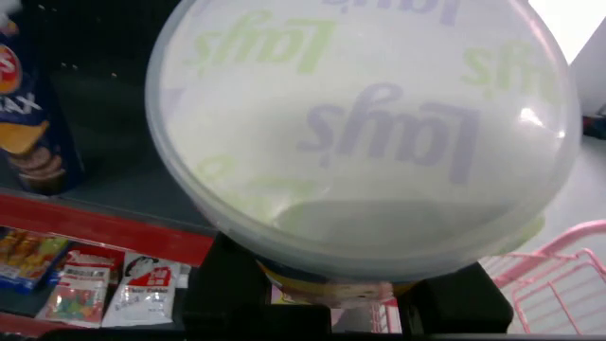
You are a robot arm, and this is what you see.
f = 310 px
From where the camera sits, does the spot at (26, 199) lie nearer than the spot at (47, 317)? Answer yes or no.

Yes

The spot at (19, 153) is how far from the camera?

Estimated at 12.5 inches.

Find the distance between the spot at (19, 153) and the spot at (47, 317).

20.2 inches or so.

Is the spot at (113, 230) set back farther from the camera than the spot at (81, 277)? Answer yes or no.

No

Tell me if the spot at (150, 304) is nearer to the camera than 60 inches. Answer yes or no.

Yes

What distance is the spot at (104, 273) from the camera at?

Somewhere near 26.7 inches.

